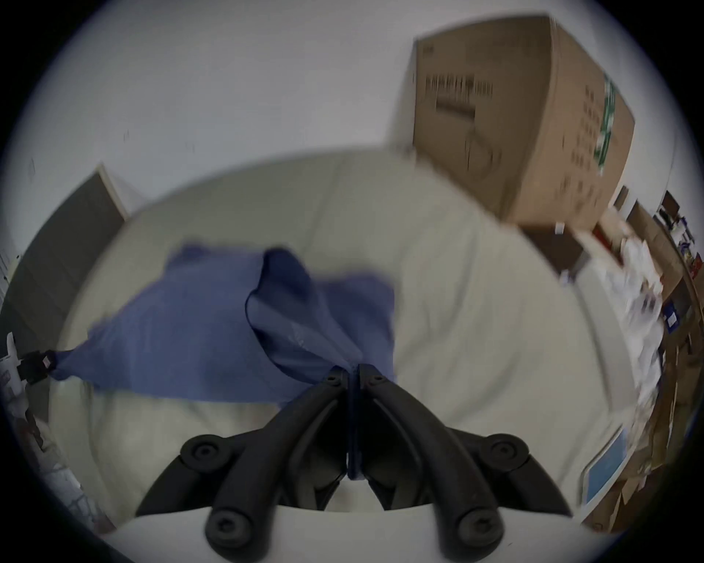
Is the spot at pixel <530, 210> nearer to the point the photo was taken from than the spot at pixel <432, 387>?
a. Yes
b. No
b. No
Which of the spot at pixel <228, 420> and the spot at pixel <272, 206> is at the greater distance from the camera?
a. the spot at pixel <272, 206>
b. the spot at pixel <228, 420>
a. the spot at pixel <272, 206>
i need the depth for the spot at pixel <414, 339>
a. 699 millimetres
b. 385 millimetres
c. 117 millimetres
d. 212 millimetres
d. 212 millimetres
How far is the spot at pixel <364, 209> from where the picture was taken?
a. 382 millimetres
b. 647 millimetres
a. 382 millimetres
Please report the distance between the lens and the spot at pixel <254, 217>.
a. 389 millimetres
b. 259 millimetres
a. 389 millimetres
how far is the spot at pixel <432, 387> from the spot at pixel <414, 339> in real life
a. 55 millimetres
b. 103 millimetres
a. 55 millimetres
